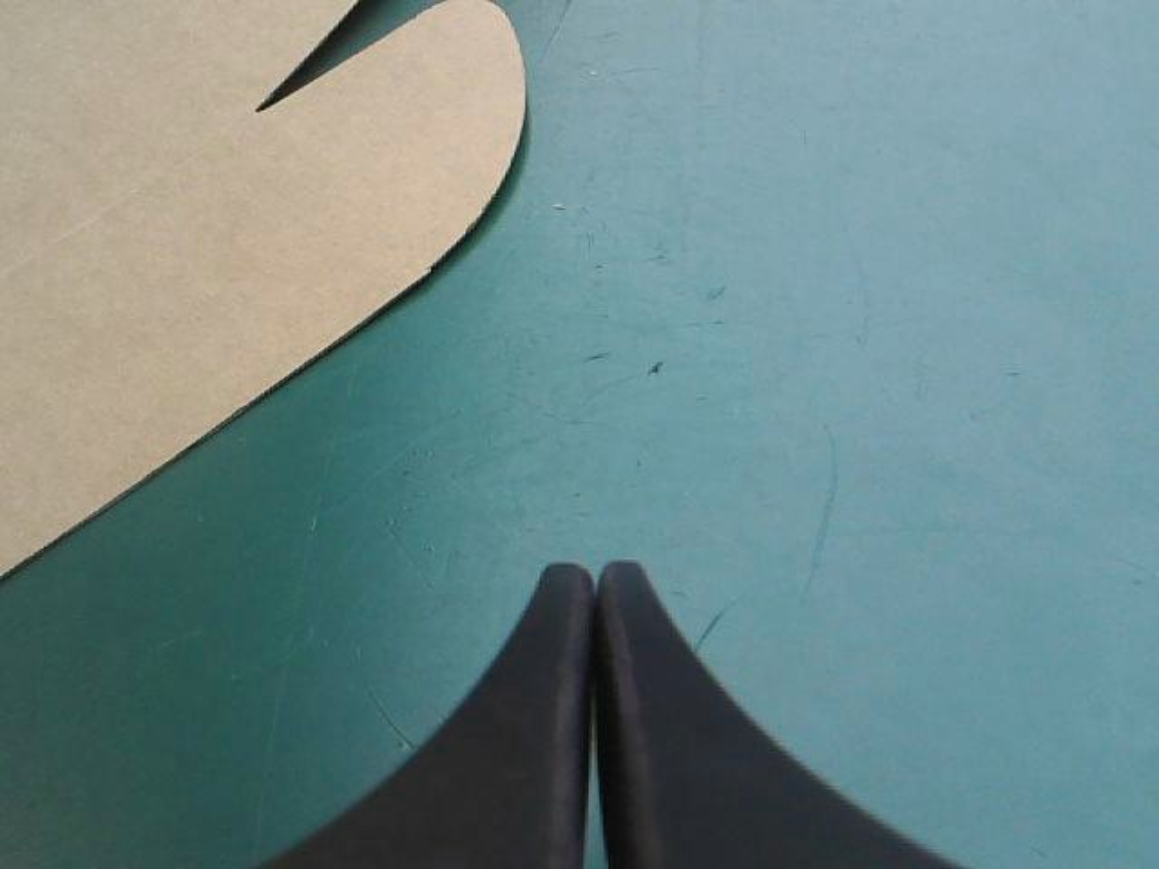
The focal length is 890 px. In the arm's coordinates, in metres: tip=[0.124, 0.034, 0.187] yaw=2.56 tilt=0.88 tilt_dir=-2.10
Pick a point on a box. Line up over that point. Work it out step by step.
Box: at (220, 238)
Going straight down, the gripper lands at: (605, 748)
Gap right in the picture ≈ -0.127 m
Gap up in the picture ≈ 0.159 m
Picture right, in the arm's axes = (cos(yaw), sin(yaw)) = (cos(2.56), sin(2.56)) = (-0.836, 0.549)
Picture up, in the arm's axes = (-sin(yaw), cos(yaw)) = (-0.549, -0.836)
Move = gap right · picture right + gap up · picture up = -0.127 · (-0.836, 0.549) + 0.159 · (-0.549, -0.836) = (0.019, -0.203) m
Goal = tip + move = (0.124, 0.034) + (0.019, -0.203) = (0.143, -0.169) m
Length of the move = √(0.019² + (-0.203)²) = 0.204 m
Lined up before the move (within 0.02 m)? 0.204 ≥ 0.02, so no
